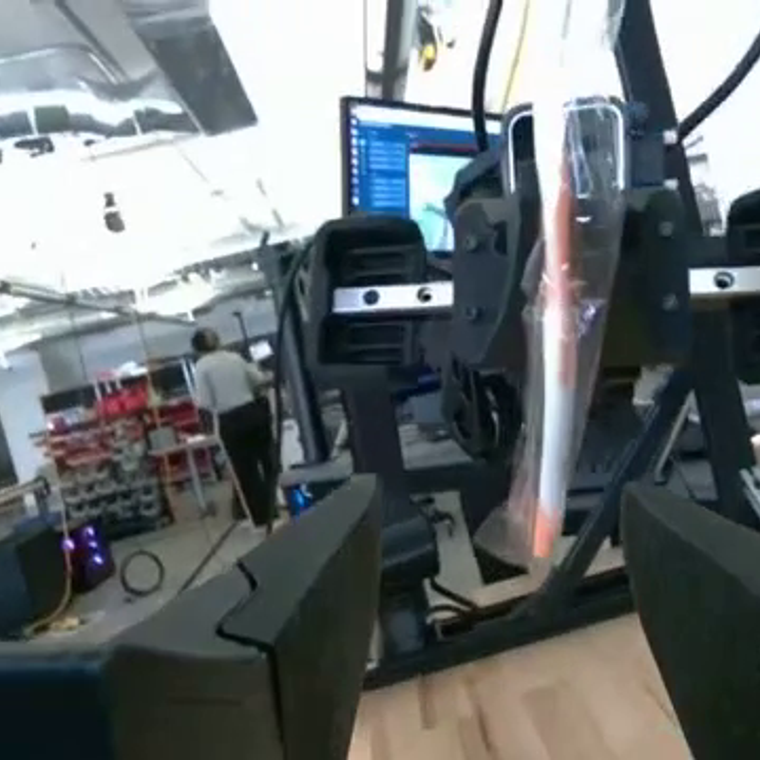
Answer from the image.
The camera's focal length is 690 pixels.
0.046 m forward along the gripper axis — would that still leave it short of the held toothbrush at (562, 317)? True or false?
True.
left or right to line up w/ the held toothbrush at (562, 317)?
right
